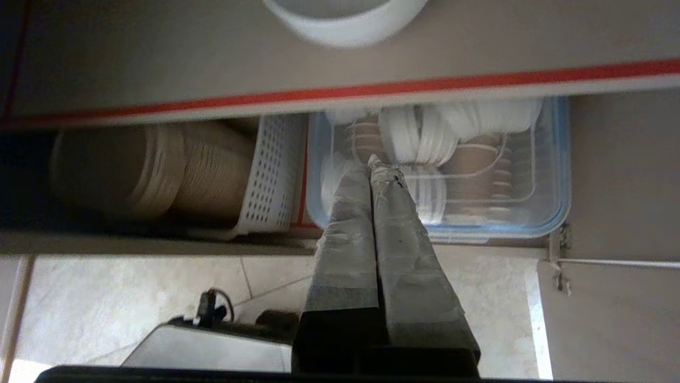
closest to cam between point <540, 263> and point <670, 78>? Tell me briefly.
Point <670, 78>, by the look of it.
Need depth of the white perforated basket near <269, 176> from the camera. A rough figure will do. Tell me briefly.
Around 22 in.
How far into the scene is point <623, 322>, counting from the camera? A rough figure will do. Tell me briefly.
The depth is 12 in.
How far back from the lens is point <23, 267>? A rough figure will do. Tell me briefly.
Its depth is about 38 in.
So how far is point <23, 267> from the white perforated basket near <269, 176>? A rough figure will do. Tell me briefly.
About 36 in apart.
Tell me how far into the scene point <198, 48> sits, measured from the camera. A rough figure will do. Tell me briefly.
Looks like 11 in.
Point <623, 322> from point <647, 30>, distance? A rough figure will do. Tell me briefly.
I get 10 in.
